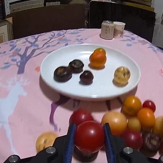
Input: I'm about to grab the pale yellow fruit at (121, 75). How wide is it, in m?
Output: Approximately 0.037 meters
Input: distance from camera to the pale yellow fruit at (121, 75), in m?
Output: Approximately 0.271 meters
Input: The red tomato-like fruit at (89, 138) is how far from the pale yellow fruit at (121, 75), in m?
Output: Approximately 0.203 meters
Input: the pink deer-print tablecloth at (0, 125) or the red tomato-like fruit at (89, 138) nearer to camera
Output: The red tomato-like fruit
